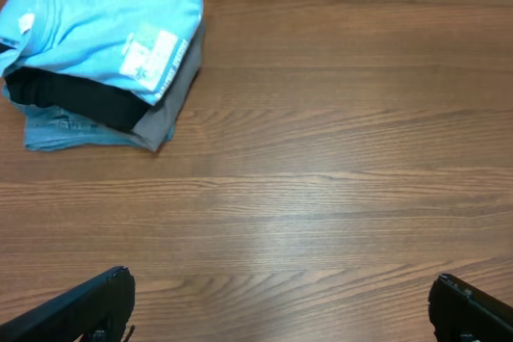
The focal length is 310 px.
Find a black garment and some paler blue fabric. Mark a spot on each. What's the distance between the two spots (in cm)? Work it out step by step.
Black garment: at (72, 92), depth: about 43.0 cm
Paler blue fabric: at (57, 133), depth: about 49.2 cm
Difference across the image: about 8.3 cm
Depth difference = 49.2 - 43.0 = 6.2 cm
Total distance = sqrt(difference across the image^2 + depth difference^2) = sqrt(8.3^2 + 6.2^2) = 10.4 cm
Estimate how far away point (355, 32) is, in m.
0.63
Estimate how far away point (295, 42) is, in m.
0.61
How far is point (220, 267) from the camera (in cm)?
48.6
